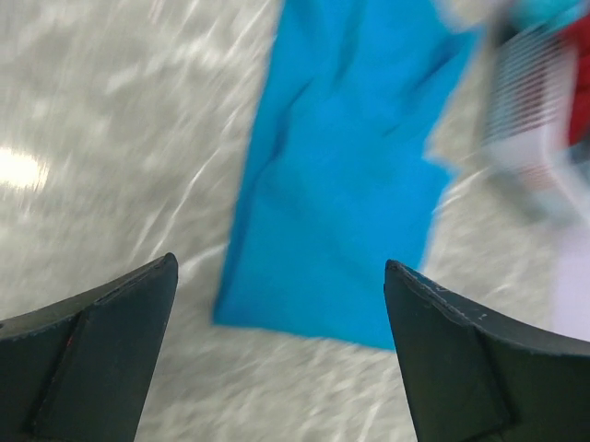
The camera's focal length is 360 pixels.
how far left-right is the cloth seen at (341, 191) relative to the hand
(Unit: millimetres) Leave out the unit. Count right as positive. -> +46
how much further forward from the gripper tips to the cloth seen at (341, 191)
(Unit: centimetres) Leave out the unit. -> 14.1
